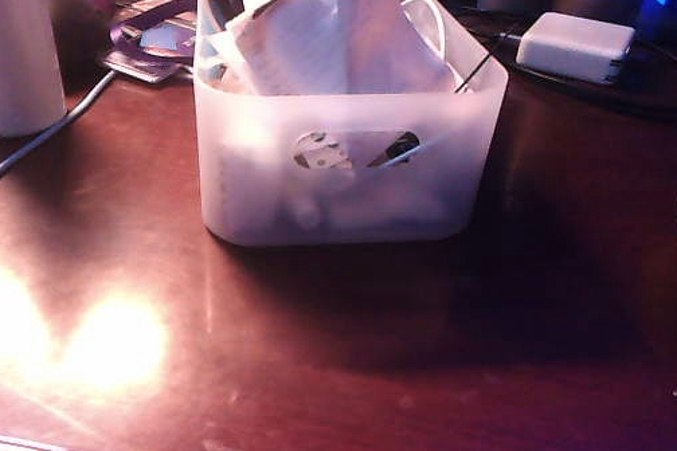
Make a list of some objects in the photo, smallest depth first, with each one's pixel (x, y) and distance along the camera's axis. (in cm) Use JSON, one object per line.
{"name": "white plastic basket", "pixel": [281, 169], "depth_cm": 28.9}
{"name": "white power adapter", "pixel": [587, 50], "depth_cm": 48.4}

